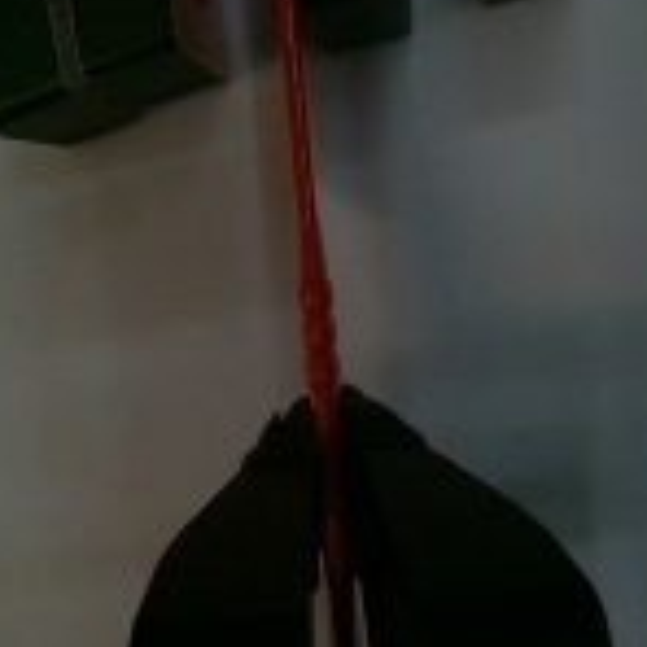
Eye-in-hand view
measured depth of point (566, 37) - 15.3 cm
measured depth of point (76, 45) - 12.9 cm
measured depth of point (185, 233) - 17.0 cm
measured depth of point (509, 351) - 16.0 cm
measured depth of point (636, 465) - 15.8 cm
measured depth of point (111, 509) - 17.9 cm
